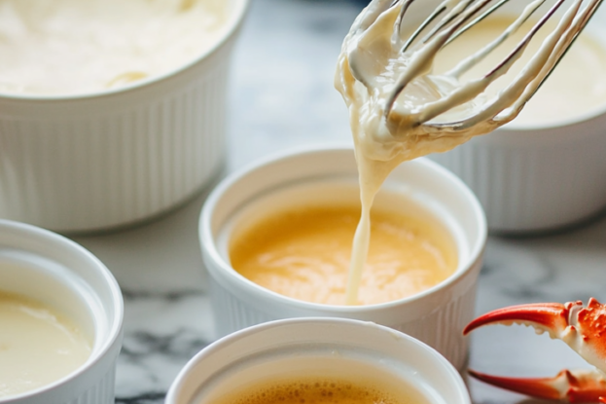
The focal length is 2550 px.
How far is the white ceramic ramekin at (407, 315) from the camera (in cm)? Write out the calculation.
Endpoints: (199, 243), (485, 243)
Physical size ~ 10.5 cm
Apparent size = 485 - 199 = 286 px
Depth = focal length * physical size / apparent size = 2550 * 10.5 / 286 = 93.6 cm
